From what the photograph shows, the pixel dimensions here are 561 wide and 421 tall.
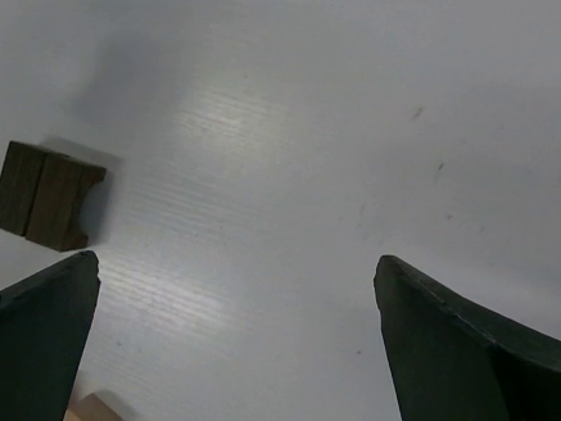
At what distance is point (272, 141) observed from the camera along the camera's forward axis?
324mm

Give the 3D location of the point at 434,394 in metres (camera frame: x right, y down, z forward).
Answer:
(0.030, 0.036, 0.102)

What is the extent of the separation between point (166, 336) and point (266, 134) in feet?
0.497

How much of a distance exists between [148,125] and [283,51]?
103 millimetres

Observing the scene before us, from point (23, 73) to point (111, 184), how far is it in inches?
4.22

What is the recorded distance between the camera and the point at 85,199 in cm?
34.7

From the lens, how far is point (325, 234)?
32.0 cm

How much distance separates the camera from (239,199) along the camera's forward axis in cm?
32.9

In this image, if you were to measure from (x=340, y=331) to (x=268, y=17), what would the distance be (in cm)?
20.5

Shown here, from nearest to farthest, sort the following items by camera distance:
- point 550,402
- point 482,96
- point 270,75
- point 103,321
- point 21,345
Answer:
point 550,402 → point 21,345 → point 482,96 → point 270,75 → point 103,321

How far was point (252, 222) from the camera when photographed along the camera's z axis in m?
0.328

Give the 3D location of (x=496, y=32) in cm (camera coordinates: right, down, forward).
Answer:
(12.7, -10.5, 30.1)

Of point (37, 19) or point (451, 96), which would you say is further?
point (37, 19)

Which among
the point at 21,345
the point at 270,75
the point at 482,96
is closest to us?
the point at 21,345

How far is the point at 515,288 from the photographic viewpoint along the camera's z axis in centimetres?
30.2

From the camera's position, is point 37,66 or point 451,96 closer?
point 451,96

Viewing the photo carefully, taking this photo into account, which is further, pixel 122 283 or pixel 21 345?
pixel 122 283

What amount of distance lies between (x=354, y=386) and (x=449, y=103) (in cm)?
18.3

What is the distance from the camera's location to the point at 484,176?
30.4cm

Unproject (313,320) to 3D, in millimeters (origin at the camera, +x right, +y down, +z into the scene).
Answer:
(21, 69, 322)

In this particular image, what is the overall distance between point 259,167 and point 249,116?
0.034 metres

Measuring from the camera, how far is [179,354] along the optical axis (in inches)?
13.29

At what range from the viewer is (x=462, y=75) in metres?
0.305
